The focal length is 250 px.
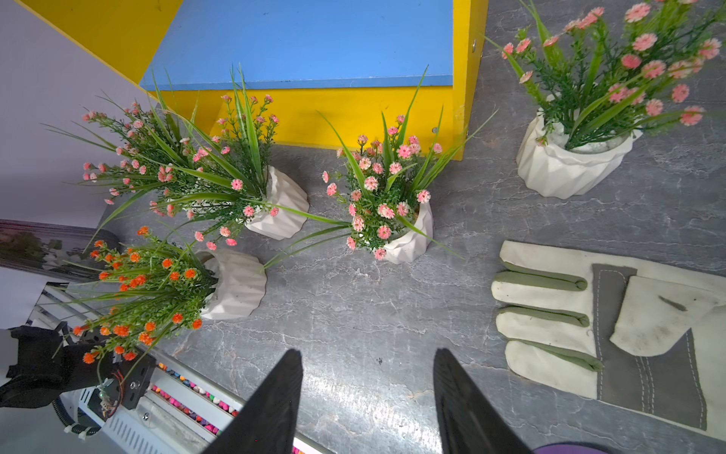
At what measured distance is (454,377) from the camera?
8.0 centimetres

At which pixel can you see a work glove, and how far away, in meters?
[629,314], 0.245 meters

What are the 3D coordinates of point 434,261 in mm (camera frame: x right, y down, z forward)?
(89, 49, 325)

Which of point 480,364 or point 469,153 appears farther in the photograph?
point 469,153

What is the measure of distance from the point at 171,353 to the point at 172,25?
1.644ft

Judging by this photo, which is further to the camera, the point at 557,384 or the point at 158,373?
the point at 158,373

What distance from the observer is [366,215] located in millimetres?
222

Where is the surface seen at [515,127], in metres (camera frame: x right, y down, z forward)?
(0.202, -0.116, 0.342)

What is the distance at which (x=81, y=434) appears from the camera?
41.1cm

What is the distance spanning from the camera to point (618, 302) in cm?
25.2

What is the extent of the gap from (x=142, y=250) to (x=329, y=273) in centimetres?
21.3

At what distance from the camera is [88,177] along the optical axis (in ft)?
1.00

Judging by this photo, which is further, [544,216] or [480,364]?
[544,216]

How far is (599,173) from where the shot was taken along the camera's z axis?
247 mm

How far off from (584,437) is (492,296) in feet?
0.44

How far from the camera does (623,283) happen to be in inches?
10.06

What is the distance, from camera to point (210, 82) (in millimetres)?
340

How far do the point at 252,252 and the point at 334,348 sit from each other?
202mm
